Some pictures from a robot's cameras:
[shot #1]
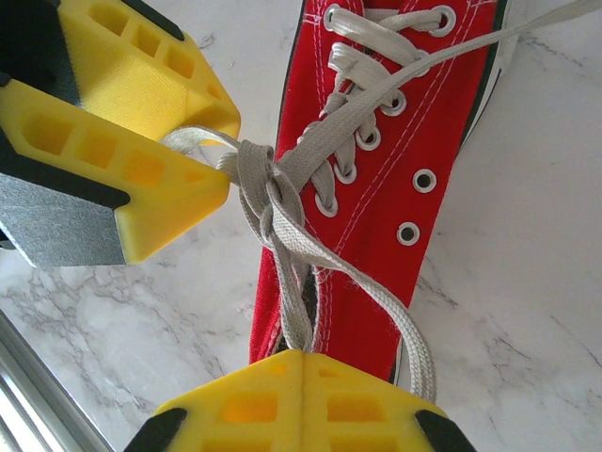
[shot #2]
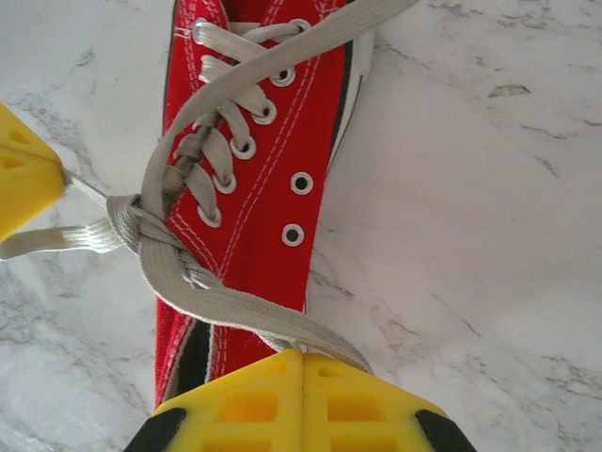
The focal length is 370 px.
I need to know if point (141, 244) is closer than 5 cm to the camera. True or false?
False.
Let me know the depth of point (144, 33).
20.2 cm.
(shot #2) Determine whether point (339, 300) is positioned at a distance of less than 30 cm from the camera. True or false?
True.
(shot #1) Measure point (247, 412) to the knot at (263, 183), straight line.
6.6 cm.
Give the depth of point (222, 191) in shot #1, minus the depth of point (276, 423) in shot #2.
5.5 cm.
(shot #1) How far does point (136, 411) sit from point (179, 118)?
20.6 cm.
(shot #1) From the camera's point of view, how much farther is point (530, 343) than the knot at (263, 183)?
2.9 cm.
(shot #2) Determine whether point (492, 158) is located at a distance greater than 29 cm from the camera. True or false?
False.
